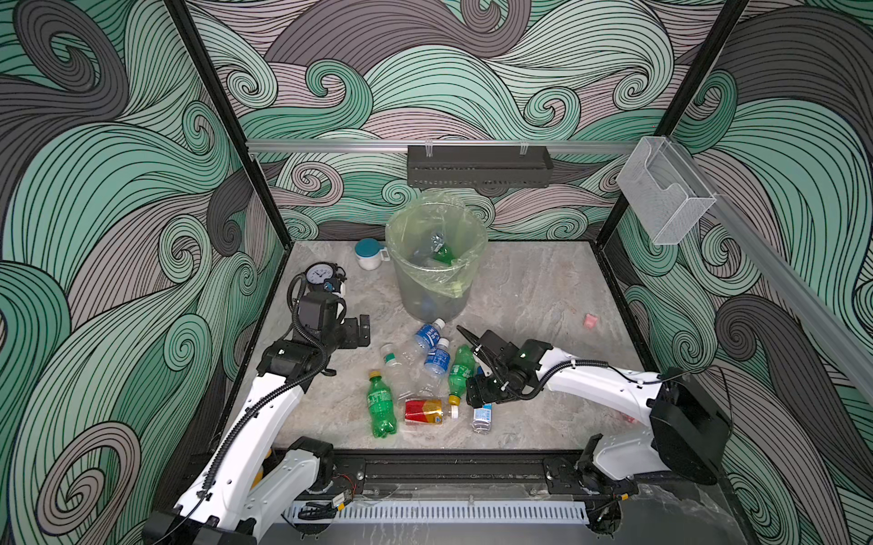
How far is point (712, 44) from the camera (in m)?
0.761
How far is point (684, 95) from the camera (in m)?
0.845
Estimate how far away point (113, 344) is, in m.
0.591
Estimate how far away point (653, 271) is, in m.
1.001
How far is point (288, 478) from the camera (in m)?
0.561
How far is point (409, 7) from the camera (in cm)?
72.5
